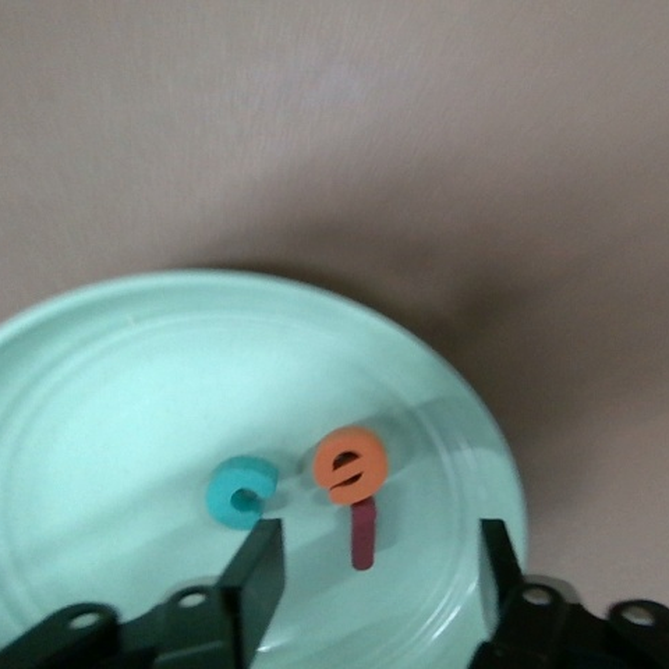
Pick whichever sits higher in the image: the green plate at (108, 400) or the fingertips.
the green plate at (108, 400)
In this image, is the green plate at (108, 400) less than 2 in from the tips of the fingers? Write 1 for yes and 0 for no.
0
